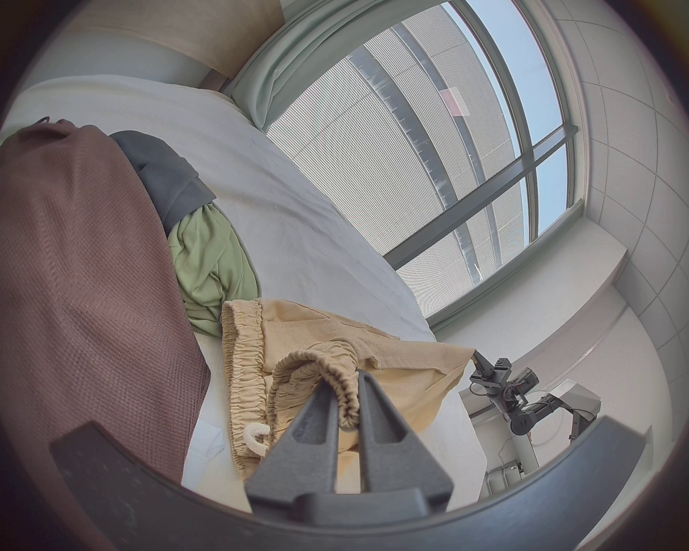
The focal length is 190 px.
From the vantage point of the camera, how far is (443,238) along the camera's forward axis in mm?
1439

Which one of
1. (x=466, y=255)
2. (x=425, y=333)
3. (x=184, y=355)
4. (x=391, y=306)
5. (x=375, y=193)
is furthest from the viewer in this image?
(x=466, y=255)

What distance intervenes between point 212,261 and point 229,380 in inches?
4.06

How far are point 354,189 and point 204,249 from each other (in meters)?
1.15

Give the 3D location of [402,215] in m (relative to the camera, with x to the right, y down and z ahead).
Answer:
(0.441, -0.458, 1.342)

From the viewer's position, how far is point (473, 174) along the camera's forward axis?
118.4 cm

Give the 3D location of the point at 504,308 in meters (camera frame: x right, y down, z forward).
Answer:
(1.725, 0.357, 1.598)

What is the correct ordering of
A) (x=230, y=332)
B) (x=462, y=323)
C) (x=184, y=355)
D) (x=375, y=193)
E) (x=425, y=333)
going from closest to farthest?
(x=184, y=355) → (x=230, y=332) → (x=425, y=333) → (x=375, y=193) → (x=462, y=323)

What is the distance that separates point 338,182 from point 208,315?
1.13 meters

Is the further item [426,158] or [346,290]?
[426,158]

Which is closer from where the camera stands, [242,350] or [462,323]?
[242,350]

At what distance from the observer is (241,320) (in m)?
0.14

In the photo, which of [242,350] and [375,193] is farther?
[375,193]

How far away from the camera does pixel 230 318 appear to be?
140mm

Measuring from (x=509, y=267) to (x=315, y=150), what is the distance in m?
2.18

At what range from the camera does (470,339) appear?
1.70 metres

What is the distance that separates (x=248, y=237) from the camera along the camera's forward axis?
0.25m

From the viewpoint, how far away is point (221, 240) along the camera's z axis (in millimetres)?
164

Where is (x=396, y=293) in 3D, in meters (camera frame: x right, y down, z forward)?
(0.271, 0.094, 0.947)

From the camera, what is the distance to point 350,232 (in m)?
0.93

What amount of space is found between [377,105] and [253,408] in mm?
1287

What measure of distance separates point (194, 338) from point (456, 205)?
1.70 meters

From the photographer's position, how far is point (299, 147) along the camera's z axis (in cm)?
89.9
